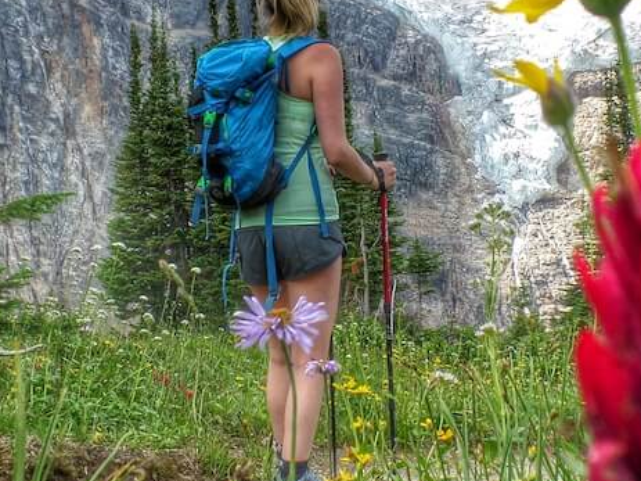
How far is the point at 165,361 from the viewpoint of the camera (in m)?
7.67

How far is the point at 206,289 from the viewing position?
82.4ft

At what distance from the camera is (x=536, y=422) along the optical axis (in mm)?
2089

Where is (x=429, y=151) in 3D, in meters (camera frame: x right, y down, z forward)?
(10.27, -8.43, 79.88)

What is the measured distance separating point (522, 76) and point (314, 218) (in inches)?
130

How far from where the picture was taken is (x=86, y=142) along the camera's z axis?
5938cm

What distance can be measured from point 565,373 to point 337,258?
144cm

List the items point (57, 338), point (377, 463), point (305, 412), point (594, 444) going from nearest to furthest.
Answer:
1. point (594, 444)
2. point (377, 463)
3. point (305, 412)
4. point (57, 338)

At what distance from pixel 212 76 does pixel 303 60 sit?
50cm

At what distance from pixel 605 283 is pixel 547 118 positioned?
71 centimetres

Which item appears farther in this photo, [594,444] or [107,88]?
[107,88]

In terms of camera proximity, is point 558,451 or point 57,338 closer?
point 558,451

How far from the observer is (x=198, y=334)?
395 inches

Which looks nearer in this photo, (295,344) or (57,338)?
(295,344)

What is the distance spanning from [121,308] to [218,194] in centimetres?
1898

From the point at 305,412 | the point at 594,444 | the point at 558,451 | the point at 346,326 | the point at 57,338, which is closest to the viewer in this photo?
the point at 594,444

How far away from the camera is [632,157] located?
47cm

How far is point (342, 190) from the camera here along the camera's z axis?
30.3 meters

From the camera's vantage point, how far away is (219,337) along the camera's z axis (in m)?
10.2

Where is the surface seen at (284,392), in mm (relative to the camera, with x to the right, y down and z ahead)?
(-182, 748, 4203)

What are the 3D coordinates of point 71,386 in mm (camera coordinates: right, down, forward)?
(-1878, 1088, 6328)

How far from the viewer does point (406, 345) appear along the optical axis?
29.9ft

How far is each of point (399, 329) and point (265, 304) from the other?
30.3 feet
